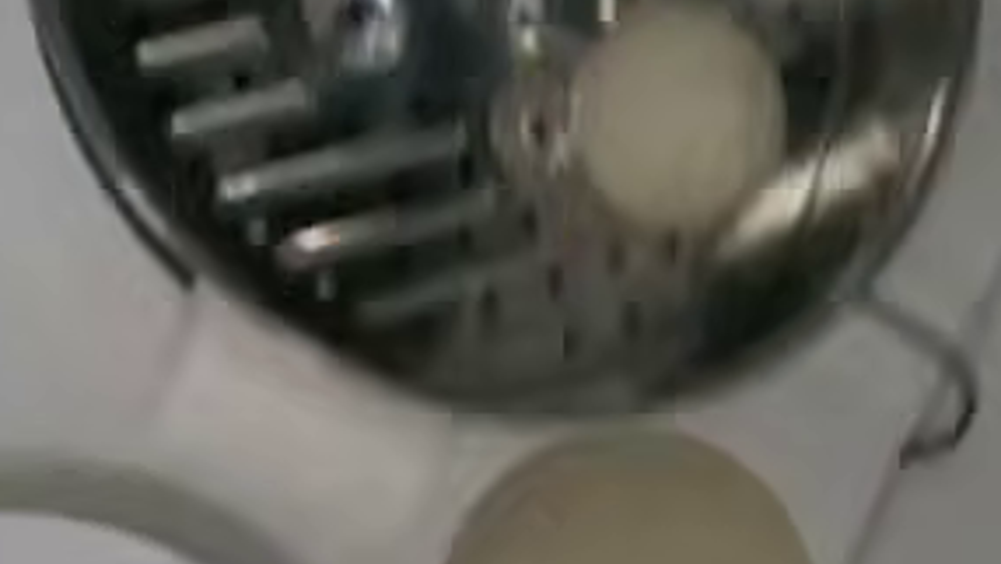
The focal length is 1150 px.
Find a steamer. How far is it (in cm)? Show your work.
Position in the image: (498, 61)
Edges: (61, 99), (960, 99)
Size in pixels = 960 − 61 = 899 px
Real size ≈ 27.8 cm
Depth = focal length × real size ÷ size in pixels = 1150 × 27.8 ÷ 899 = 35.6 cm
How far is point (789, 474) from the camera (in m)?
0.607
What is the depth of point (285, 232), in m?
0.371
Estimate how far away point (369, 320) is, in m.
0.380
